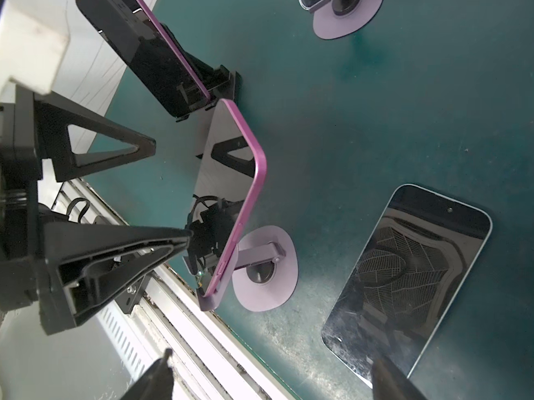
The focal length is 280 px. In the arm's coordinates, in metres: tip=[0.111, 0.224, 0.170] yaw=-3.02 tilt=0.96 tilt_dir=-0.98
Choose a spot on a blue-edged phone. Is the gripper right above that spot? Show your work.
Blue-edged phone: pixel (409, 277)
Spot straight below the gripper: (374, 343)
Error right in the picture ≈ 0.032 m
Error up in the picture ≈ 0.044 m
Picture right, in the arm's axes = (cos(yaw), sin(yaw)) = (cos(-3.02), sin(-3.02)) = (-0.993, -0.121)
Picture up, in the arm's axes = (-sin(yaw), cos(yaw)) = (0.121, -0.993)
Move = error right × picture right + error up × picture up = 0.032 × (-0.993, -0.121) + 0.044 × (0.121, -0.993) = (-0.026, -0.048) m
Target = tip + move = (0.111, 0.224) + (-0.026, -0.048) = (0.085, 0.176) m
Distance to move = √((-0.026)² + (-0.048)²) = 0.055 m
Lined up (within 0.02 m)? 0.055 ≥ 0.02, so no
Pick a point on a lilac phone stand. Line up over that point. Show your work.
Lilac phone stand: pixel (264, 272)
Spot straight below the gripper: (374, 343)
Error right in the picture ≈ -0.101 m
Error up in the picture ≈ 0.061 m
Picture right, in the arm's axes = (cos(yaw), sin(yaw)) = (cos(-3.02), sin(-3.02)) = (-0.993, -0.121)
Picture up, in the arm's axes = (-sin(yaw), cos(yaw)) = (0.121, -0.993)
Move = error right × picture right + error up × picture up = -0.101 × (-0.993, -0.121) + 0.061 × (0.121, -0.993) = (0.108, -0.048) m
Target = tip + move = (0.111, 0.224) + (0.108, -0.048) = (0.219, 0.176) m
Distance to move = √(0.108² + (-0.048)²) = 0.118 m
Lined up before moving (within 0.02 m)? 0.118 ≥ 0.02, so no
